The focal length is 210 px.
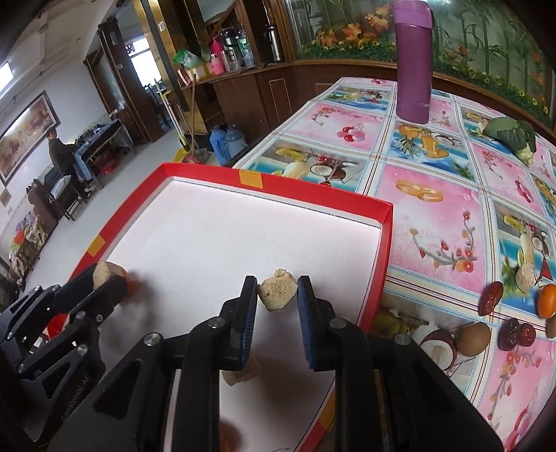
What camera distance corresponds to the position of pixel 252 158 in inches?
9.94

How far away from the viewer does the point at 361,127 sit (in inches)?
10.90

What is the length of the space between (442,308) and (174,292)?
204 mm

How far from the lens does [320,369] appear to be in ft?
0.204

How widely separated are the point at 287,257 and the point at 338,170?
0.124m

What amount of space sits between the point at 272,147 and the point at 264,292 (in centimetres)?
20.5

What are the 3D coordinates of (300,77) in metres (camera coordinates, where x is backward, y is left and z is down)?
(-1.084, -0.154, -0.951)

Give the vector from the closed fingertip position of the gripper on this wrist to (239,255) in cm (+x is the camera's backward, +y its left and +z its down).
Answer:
(-3.5, 2.9, -1.6)

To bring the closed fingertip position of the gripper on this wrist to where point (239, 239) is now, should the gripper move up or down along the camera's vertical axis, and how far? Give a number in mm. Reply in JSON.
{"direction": "up", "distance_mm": 28}

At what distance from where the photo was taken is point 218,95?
1.330 meters

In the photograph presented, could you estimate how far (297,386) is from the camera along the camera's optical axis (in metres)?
0.101

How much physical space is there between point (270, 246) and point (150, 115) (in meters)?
3.784

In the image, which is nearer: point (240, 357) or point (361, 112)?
point (240, 357)

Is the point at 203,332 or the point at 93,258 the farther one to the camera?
the point at 93,258

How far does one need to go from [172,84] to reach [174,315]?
2181mm

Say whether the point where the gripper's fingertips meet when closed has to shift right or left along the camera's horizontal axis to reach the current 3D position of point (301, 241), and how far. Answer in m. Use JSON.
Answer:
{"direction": "right", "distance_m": 0.019}

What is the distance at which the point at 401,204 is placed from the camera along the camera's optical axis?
0.175 meters

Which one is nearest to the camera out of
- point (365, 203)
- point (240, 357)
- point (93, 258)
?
point (240, 357)

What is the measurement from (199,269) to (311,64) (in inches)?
51.78

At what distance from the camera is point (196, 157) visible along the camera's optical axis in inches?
71.52

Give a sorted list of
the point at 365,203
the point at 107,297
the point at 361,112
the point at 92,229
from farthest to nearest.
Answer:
the point at 92,229
the point at 361,112
the point at 365,203
the point at 107,297

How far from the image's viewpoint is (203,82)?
1.298m

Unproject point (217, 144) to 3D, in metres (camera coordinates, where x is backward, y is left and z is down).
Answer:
(-1.512, 0.442, -0.649)

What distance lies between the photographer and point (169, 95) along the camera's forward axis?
1.626 metres

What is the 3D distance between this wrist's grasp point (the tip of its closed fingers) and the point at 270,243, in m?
0.047

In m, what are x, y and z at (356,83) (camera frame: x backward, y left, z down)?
(-0.403, -0.197, -0.352)

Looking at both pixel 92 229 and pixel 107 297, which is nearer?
pixel 107 297
